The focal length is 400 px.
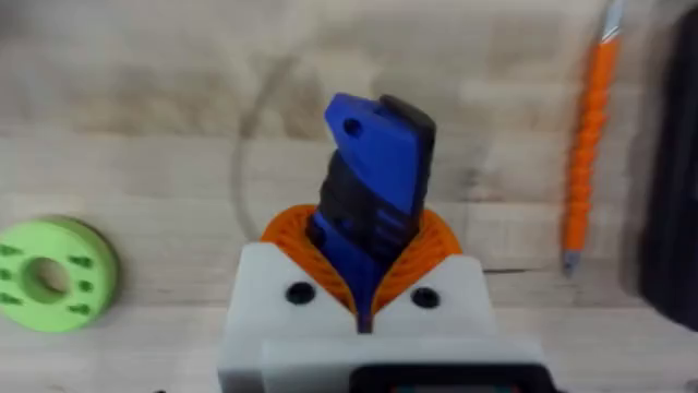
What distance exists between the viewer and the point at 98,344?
33.3cm

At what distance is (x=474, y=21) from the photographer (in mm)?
289

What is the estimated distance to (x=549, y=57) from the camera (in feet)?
0.98

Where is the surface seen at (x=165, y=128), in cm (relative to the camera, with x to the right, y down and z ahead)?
(-14.1, -4.7, 29.7)

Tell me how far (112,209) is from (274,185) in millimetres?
127

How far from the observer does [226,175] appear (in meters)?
0.31

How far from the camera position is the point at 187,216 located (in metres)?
0.31

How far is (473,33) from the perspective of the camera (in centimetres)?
29.1

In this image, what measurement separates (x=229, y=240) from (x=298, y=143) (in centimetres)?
9.7

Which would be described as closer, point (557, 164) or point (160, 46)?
point (160, 46)

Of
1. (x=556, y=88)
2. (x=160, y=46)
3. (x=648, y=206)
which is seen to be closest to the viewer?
(x=160, y=46)

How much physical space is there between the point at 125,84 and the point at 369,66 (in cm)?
17.7

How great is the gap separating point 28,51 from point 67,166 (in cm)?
8.3

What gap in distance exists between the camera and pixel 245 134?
0.989 ft

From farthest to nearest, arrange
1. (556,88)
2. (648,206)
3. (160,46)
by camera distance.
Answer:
(648,206), (556,88), (160,46)

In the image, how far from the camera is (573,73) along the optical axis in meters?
0.30

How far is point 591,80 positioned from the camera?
0.975 feet

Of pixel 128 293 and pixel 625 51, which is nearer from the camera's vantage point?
pixel 625 51

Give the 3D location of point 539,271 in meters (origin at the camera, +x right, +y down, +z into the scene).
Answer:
(0.159, 0.069, 0.341)

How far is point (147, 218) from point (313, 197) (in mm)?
131

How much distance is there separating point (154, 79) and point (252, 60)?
72mm

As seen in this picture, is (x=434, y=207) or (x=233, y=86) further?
(x=434, y=207)

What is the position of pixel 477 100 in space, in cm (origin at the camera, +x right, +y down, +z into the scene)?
(9.4, -6.9, 30.5)
